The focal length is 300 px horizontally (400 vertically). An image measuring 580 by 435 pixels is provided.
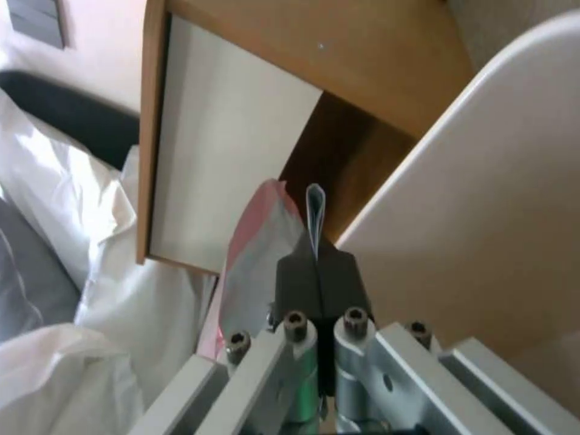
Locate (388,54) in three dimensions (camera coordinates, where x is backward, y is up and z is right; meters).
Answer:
(-0.368, 0.152, 0.123)

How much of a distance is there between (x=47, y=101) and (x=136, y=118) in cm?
18.6

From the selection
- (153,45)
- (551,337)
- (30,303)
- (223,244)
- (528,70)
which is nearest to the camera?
(528,70)

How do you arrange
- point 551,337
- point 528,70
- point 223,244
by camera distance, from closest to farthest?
point 528,70 < point 551,337 < point 223,244

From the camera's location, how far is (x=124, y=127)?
0.735m

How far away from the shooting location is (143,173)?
0.352m

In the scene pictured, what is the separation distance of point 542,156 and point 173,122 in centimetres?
31.8

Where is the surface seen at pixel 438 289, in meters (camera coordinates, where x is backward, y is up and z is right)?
(-0.255, -0.047, 0.128)

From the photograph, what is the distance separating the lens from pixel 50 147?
2.084ft

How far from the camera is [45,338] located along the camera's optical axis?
412 mm

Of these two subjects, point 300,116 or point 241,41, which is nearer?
point 241,41

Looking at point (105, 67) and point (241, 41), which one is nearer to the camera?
point (241, 41)

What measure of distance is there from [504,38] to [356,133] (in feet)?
0.881

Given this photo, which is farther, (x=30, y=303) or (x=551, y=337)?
(x=30, y=303)

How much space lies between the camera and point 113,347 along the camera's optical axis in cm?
44.4

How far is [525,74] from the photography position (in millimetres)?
133

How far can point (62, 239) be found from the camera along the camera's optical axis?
0.650m

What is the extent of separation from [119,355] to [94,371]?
34 mm

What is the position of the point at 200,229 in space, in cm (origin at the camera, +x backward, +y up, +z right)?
(-46.4, -1.4, -14.0)

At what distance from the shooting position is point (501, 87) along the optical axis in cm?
13.9

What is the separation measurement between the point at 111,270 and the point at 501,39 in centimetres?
75.0

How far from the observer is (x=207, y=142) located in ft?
1.130

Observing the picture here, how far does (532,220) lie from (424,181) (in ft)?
0.283
